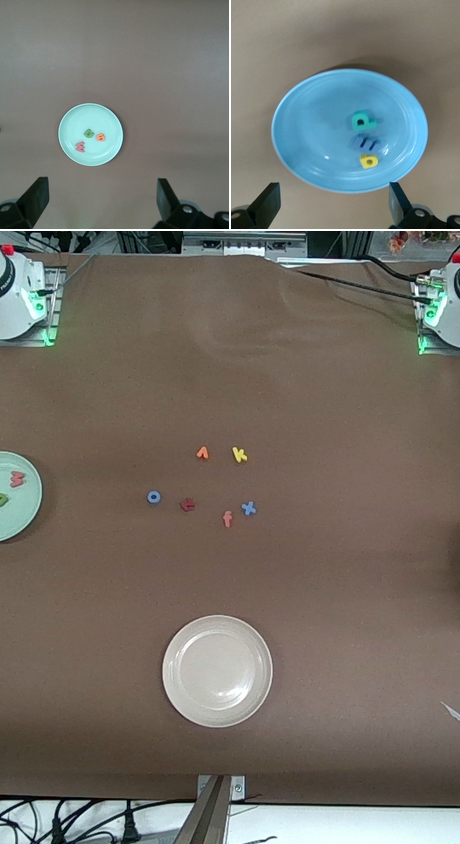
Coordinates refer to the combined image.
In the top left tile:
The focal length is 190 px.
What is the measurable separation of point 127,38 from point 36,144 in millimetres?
441

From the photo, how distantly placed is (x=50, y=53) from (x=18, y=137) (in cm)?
29.2

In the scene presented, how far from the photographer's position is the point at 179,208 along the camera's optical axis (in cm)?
10.6

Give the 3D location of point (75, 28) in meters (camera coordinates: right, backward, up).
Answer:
(-0.116, -0.543, 0.254)

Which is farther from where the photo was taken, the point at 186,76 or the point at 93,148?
the point at 93,148

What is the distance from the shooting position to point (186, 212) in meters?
0.100

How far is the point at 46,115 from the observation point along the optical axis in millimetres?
591

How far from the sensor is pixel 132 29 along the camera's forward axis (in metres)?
0.535

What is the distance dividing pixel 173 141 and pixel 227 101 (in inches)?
7.96

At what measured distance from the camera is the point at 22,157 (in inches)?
24.41

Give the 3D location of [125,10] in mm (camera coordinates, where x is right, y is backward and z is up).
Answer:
(31, -527, 298)

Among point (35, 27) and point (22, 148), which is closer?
point (35, 27)

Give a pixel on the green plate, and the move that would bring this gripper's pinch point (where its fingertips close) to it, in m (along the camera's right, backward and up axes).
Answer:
(73, 124), offset (-0.121, -0.420, 0.030)

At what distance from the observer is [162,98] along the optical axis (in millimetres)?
561

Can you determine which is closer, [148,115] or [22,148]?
[148,115]

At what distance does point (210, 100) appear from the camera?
0.554 m

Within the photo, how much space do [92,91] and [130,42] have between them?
0.183 meters

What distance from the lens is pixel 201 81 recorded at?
21.53 inches
